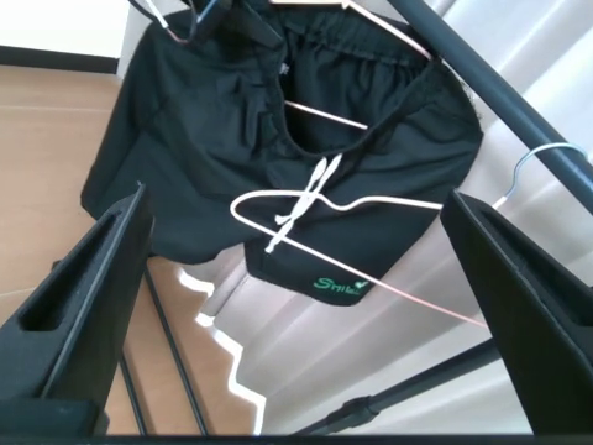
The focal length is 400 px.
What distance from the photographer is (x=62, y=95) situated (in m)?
1.646

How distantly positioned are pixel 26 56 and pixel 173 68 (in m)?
1.615

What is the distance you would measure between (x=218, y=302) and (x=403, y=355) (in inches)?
29.64

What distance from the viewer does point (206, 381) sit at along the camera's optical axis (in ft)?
4.098

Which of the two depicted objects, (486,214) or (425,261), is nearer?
(486,214)

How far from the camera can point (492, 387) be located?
27.62 inches

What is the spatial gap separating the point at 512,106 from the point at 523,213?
1.006ft

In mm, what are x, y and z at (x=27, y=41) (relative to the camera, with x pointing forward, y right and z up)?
(1660, -1190, 803)

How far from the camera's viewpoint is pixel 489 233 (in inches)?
5.53

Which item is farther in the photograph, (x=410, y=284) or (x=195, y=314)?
(x=195, y=314)

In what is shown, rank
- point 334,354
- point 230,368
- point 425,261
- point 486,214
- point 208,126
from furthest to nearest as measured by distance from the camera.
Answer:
point 230,368 → point 334,354 → point 425,261 → point 208,126 → point 486,214

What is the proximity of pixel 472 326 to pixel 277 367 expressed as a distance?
0.728 m

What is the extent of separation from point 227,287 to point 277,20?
38.74 inches

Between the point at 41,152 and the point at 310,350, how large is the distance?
122.9 cm

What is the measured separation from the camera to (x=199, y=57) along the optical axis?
526 mm

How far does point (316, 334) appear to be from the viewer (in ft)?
3.452

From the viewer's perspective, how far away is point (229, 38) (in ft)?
1.680

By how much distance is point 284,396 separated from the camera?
1.284 m

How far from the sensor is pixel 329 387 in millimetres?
1081

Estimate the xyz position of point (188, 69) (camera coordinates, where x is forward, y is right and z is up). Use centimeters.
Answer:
(53.1, -14.8, 20.9)

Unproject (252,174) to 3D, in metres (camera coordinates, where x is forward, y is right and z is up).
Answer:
(0.572, -0.064, 0.069)

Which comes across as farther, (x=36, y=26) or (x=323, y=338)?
(x=36, y=26)

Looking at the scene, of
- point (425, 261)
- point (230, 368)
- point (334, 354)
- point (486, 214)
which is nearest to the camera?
point (486, 214)
